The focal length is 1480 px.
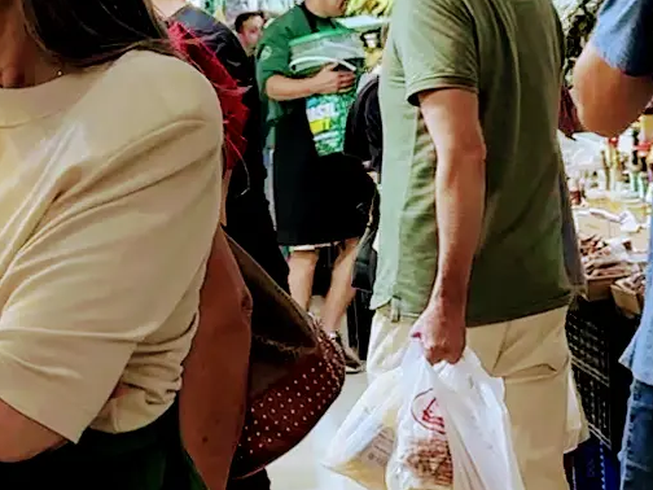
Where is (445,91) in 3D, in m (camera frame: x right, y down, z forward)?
(0.23, -0.29, 2.83)

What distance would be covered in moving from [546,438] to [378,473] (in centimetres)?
35

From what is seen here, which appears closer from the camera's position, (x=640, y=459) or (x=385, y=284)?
(x=640, y=459)

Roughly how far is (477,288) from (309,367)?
118cm

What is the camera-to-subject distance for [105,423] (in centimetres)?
137

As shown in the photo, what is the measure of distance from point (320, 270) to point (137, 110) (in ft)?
23.6

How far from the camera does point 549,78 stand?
9.91ft

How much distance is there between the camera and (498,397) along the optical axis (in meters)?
2.84

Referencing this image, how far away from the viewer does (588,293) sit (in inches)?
146

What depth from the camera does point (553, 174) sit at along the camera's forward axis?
306 cm

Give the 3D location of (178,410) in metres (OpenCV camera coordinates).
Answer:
(-0.15, 0.16, 1.48)

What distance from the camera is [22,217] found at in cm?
133

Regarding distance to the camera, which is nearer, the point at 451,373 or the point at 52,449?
the point at 52,449

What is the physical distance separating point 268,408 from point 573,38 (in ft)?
12.1

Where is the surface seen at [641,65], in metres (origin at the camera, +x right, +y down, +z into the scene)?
(0.43, -0.24, 2.00)

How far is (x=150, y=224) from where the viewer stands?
4.38ft

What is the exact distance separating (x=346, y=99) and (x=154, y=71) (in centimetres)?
464

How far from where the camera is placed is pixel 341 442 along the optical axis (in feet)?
10.1

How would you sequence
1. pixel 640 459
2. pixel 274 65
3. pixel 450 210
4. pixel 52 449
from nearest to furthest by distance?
1. pixel 52 449
2. pixel 640 459
3. pixel 450 210
4. pixel 274 65

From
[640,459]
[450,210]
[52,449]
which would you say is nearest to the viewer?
[52,449]

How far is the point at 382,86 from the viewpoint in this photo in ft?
10.3

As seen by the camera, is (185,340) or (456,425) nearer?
(185,340)

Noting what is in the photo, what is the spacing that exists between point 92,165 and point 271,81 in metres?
4.81
